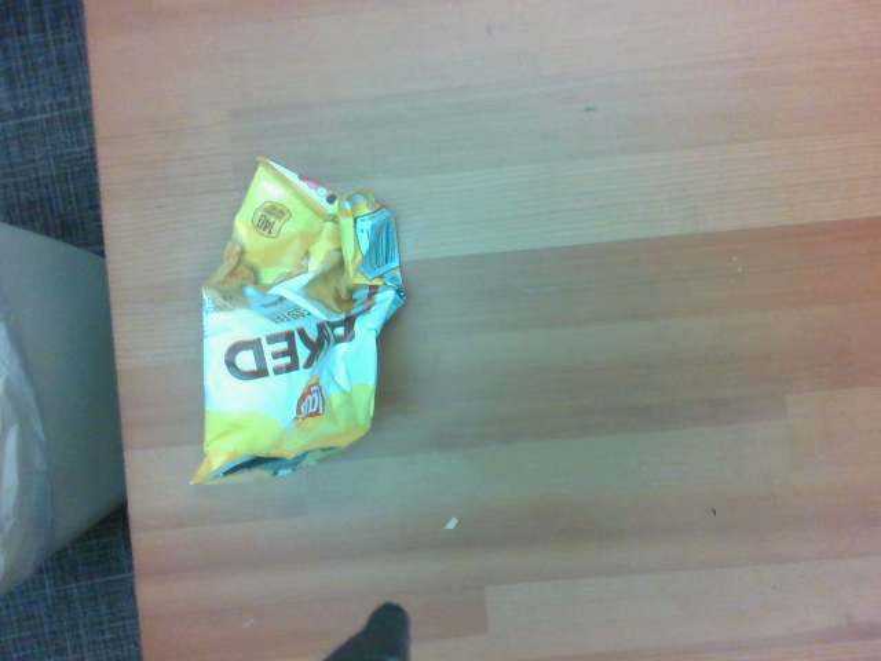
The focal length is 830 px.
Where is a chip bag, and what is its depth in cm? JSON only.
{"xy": [304, 289], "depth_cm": 39.7}
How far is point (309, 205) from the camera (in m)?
0.41
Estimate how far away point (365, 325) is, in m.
0.40
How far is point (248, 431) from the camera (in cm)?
39.0
